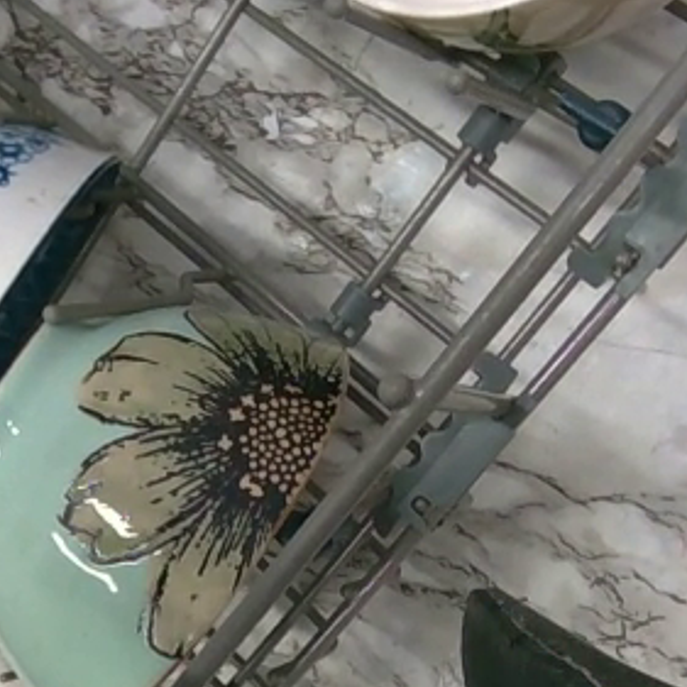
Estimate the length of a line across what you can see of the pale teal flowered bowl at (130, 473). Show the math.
Physical size ≈ 9.5 cm
Edge pixels: (7, 654), (232, 316)
Apparent size = √((232 - 7)² + (654 - 316)²) = 406 px
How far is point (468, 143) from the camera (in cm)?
25.4
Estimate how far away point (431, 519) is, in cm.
22.2
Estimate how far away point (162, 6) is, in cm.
34.0
